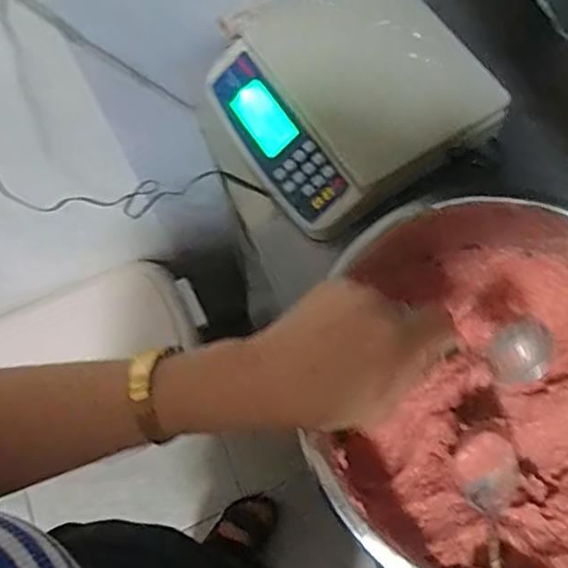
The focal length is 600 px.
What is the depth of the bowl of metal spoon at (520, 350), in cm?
37.3
